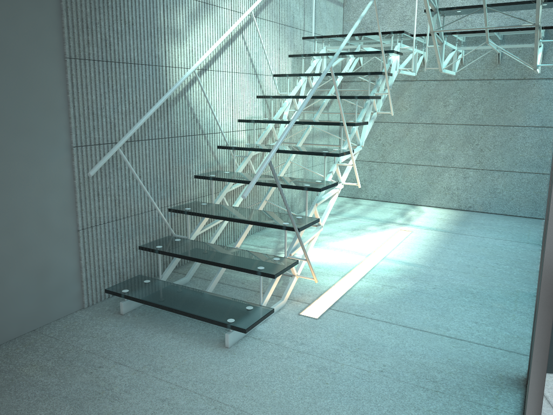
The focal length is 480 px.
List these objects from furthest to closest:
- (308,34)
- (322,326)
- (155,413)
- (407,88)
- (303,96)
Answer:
(407,88), (308,34), (303,96), (322,326), (155,413)

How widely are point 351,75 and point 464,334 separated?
189 centimetres

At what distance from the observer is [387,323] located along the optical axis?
2250 mm

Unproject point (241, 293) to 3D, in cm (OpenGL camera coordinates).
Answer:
(-19, -55, -260)

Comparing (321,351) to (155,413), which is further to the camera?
(321,351)

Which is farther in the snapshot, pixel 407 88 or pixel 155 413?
pixel 407 88

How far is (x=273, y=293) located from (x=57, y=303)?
107 centimetres

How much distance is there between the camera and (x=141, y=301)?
224 cm

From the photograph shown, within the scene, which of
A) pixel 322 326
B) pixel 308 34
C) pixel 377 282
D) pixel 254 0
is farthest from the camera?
pixel 308 34

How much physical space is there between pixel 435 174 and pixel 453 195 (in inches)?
10.4

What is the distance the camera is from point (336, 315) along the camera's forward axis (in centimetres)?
234

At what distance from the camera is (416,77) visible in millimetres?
4569

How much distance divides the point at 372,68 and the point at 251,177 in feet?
8.30

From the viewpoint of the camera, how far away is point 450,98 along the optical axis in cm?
445

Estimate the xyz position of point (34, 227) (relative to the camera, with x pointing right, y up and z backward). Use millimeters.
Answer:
(-1075, -161, -2125)

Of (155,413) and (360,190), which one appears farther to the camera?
(360,190)

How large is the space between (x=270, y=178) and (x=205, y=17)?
3.63ft

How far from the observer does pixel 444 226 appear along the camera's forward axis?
3979 mm

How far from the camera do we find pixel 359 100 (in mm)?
4885

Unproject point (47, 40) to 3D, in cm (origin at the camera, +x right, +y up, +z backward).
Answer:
(-100, 66, -209)

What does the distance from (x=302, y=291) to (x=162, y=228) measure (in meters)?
0.90

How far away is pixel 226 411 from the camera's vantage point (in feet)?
5.29

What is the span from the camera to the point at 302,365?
1.90 meters
